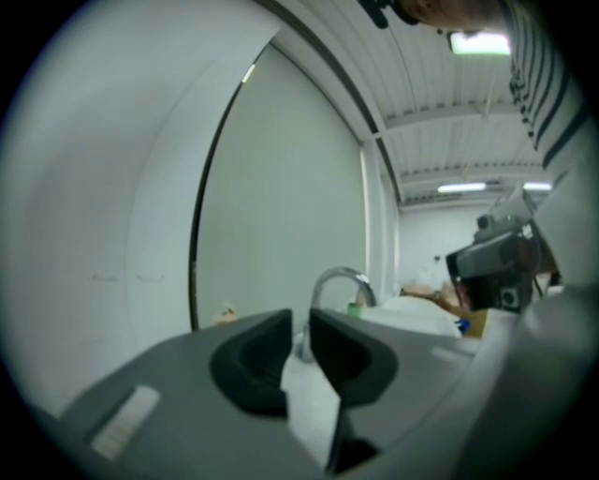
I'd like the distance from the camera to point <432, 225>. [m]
That's 3.2 m.
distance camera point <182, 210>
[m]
I'd say 0.2 m.
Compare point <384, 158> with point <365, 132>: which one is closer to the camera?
It's point <365, 132>.
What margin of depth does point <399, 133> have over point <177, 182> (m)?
Looks like 1.4 m.
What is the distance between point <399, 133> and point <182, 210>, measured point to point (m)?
Around 2.6 m.
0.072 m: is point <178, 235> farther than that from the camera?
Yes.
